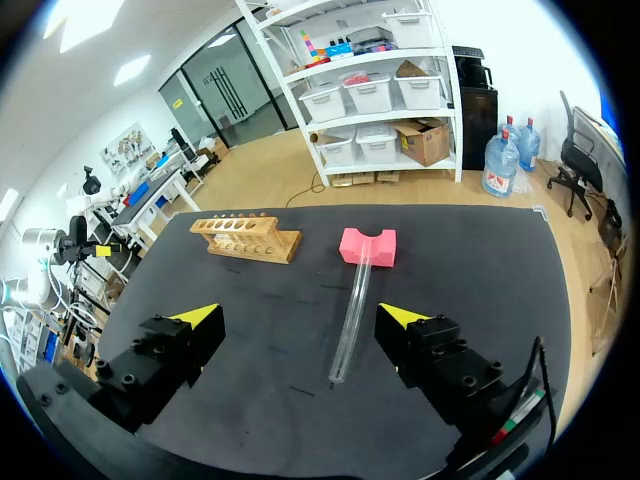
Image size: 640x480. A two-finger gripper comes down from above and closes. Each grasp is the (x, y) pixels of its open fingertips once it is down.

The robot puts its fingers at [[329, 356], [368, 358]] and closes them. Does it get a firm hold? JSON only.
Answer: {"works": false, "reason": "slips"}

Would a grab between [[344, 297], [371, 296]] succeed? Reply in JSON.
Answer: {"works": true}

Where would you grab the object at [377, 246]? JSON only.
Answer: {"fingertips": [[347, 275], [380, 275]]}

